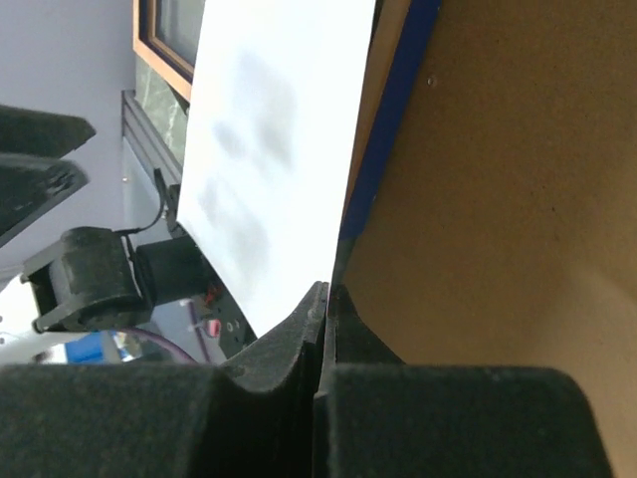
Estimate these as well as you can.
the point at (98, 112) depth from viewpoint: 60.0 centimeters
3D dist the point at (278, 65) to the point at (448, 354): 18.7 centimeters
camera-to-point at (278, 65) distance: 25.1 centimeters
